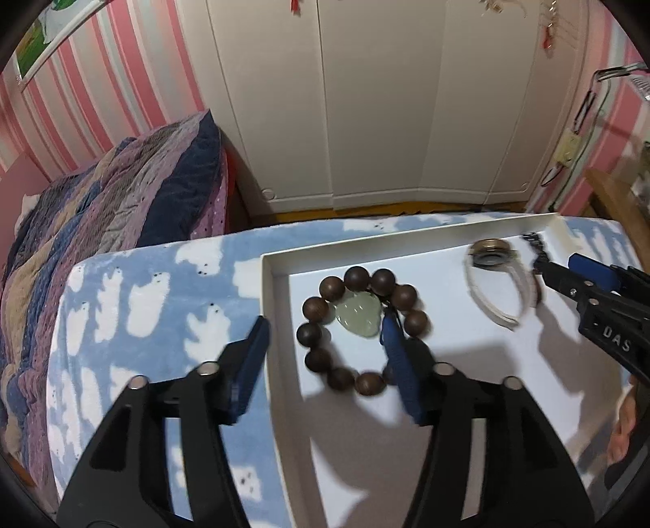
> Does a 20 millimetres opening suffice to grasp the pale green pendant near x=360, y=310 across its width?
no
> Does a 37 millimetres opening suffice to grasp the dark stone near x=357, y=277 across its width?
yes
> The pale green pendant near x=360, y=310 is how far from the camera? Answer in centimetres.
around 18 centimetres
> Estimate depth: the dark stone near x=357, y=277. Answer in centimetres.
around 18 centimetres
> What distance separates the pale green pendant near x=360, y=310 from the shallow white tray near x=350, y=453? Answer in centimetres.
around 11 centimetres
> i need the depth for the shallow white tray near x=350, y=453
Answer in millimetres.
around 133 millimetres
